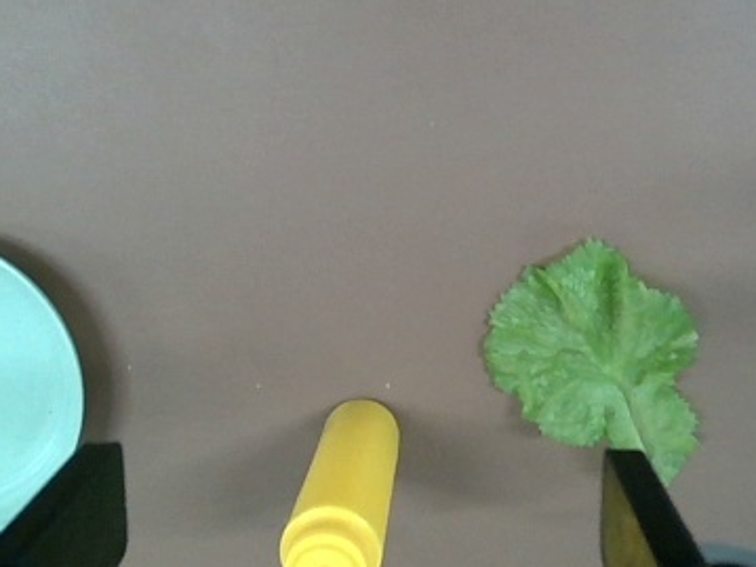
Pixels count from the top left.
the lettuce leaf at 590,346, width 14.4 cm.
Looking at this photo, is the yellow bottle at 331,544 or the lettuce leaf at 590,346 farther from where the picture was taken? The lettuce leaf.
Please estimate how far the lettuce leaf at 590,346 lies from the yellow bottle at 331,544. 20.0 cm.
